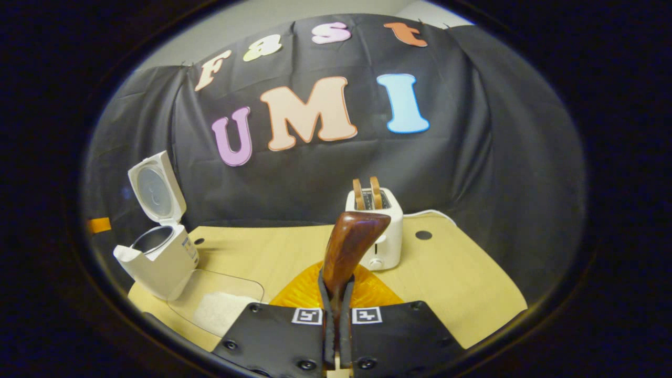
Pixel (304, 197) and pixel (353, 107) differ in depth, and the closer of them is pixel (353, 107).
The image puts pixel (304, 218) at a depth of 28.8 inches.
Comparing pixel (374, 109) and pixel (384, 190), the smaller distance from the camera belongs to pixel (384, 190).
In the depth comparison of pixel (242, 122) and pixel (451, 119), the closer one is pixel (451, 119).
